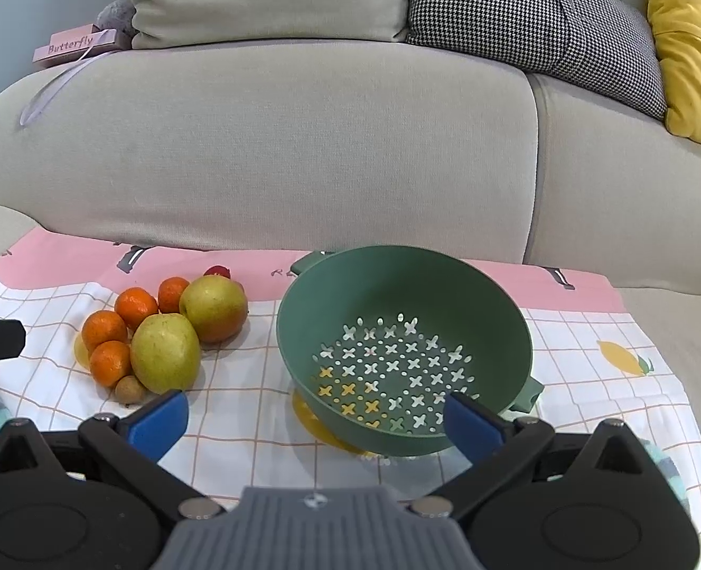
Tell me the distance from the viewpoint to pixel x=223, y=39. 46.2 cm
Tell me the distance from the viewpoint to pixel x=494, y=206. 51.0 cm
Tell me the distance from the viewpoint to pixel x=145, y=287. 41.8 cm
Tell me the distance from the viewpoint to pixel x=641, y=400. 31.2 cm
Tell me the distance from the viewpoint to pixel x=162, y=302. 35.9 cm
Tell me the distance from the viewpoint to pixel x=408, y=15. 50.0 cm
